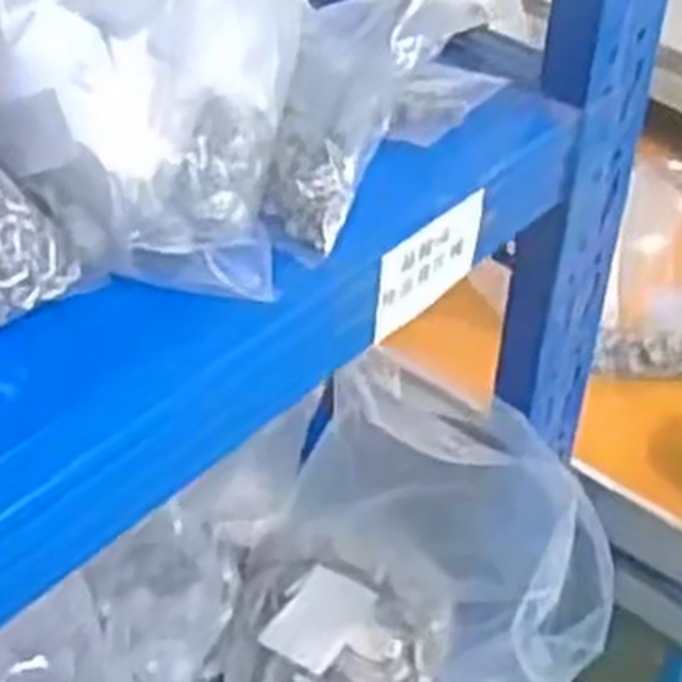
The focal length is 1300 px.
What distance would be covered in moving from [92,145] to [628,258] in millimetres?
603

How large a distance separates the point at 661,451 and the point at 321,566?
0.266 metres

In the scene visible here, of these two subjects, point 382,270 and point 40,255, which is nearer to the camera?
point 40,255

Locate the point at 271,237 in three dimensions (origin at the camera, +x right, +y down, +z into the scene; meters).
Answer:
(-0.031, -0.046, 0.572)

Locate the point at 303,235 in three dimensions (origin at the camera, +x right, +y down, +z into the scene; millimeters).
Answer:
(-17, -47, 573)

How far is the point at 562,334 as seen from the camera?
2.640ft

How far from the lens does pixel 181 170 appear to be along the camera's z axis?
541mm

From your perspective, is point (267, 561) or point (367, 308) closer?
point (367, 308)

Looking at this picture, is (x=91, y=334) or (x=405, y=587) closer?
(x=91, y=334)

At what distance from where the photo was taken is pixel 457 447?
770 mm

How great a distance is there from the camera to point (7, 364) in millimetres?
525

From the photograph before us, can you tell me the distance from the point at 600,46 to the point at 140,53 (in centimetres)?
25.2

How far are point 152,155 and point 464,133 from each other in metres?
0.183

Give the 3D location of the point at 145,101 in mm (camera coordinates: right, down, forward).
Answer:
(-81, -99, 529)

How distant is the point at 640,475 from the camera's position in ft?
3.157

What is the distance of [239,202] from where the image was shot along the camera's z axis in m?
0.561

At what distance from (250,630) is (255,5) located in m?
0.504

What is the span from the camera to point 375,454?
2.735 ft

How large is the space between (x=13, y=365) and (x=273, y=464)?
452mm

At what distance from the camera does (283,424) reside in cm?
96.1

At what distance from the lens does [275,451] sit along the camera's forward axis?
37.88 inches

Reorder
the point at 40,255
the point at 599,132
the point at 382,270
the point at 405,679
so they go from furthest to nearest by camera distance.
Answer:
the point at 405,679, the point at 599,132, the point at 382,270, the point at 40,255

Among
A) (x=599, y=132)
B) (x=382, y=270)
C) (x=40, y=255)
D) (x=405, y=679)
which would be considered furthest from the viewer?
(x=405, y=679)
